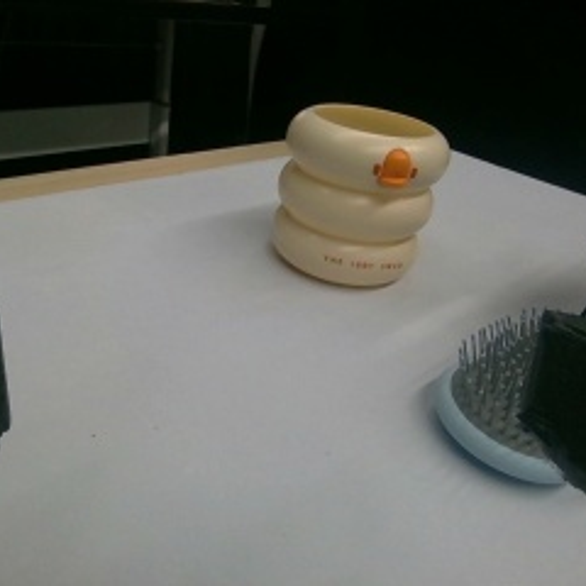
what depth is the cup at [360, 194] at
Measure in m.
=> around 0.317 m
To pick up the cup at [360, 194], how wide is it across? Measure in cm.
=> around 9.7 cm
